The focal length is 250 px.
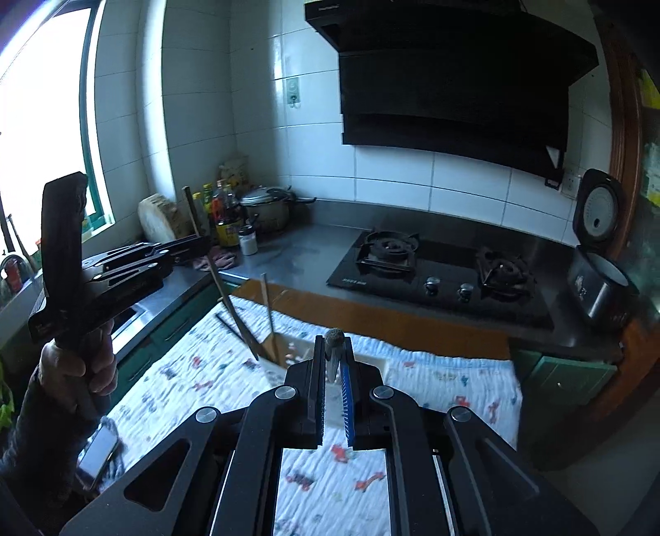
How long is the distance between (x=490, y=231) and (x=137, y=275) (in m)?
1.123

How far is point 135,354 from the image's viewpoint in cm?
60.6

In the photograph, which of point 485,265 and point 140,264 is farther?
point 485,265

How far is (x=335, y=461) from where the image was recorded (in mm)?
336

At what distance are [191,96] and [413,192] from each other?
1.093 metres

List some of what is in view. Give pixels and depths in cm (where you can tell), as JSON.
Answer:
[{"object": "holder", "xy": [289, 355], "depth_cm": 41.7}, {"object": "phone", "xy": [97, 454]}, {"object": "patterned cloth", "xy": [198, 379], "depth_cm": 47.5}]

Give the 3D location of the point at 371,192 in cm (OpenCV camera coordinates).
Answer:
(18.4, -38.6, 105.9)

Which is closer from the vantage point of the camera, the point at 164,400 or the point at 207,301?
the point at 164,400

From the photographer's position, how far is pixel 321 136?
0.995 meters

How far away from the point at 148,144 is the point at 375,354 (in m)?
1.268

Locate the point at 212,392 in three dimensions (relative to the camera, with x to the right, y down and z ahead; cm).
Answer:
(-24.2, 23.2, 45.1)

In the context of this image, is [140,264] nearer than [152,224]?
Yes

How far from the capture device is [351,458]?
340mm

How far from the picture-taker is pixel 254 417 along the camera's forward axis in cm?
6.3

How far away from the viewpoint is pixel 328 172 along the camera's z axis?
108.1cm

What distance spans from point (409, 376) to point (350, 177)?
2.878 ft

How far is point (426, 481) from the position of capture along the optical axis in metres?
0.040

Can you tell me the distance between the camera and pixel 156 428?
0.357 metres
